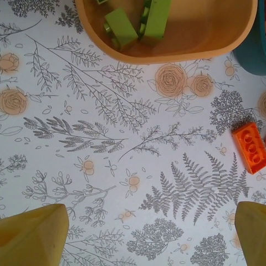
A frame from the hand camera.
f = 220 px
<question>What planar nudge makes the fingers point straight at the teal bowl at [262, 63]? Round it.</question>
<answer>Right 12cm, up 4cm.</answer>
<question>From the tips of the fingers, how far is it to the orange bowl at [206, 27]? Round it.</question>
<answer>24cm.</answer>
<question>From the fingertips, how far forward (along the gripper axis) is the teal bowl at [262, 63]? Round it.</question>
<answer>17cm.</answer>
